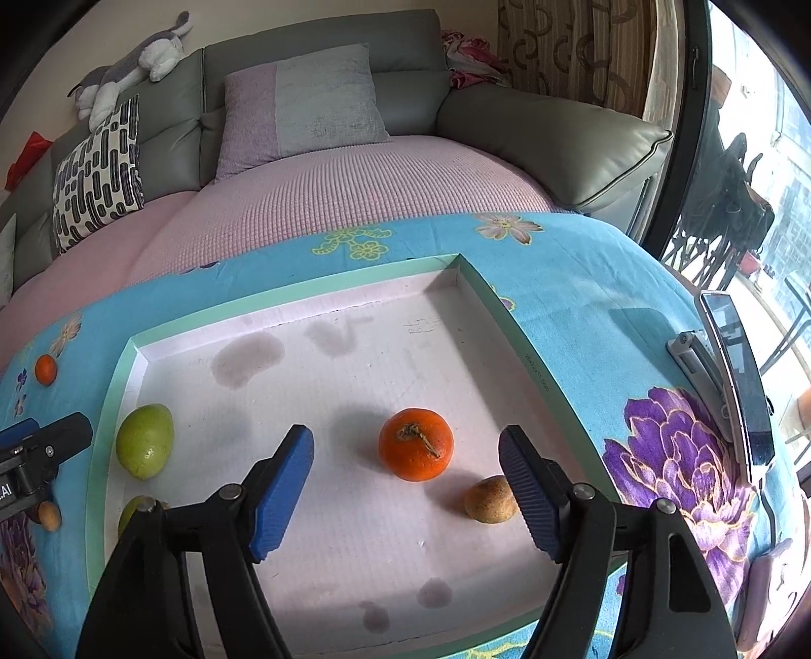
In the real world, how wide is the orange at pixel (415,444) (inches)? Answer: 1.3 in
Not the pixel distance, the real one: how far is the grey cushion at pixel (314,101) from the orange at pixel (415,444) (inches)? Answer: 27.6 in
Who's closer to the camera, the grey cushion at pixel (314,101) or the orange at pixel (415,444)? Answer: The orange
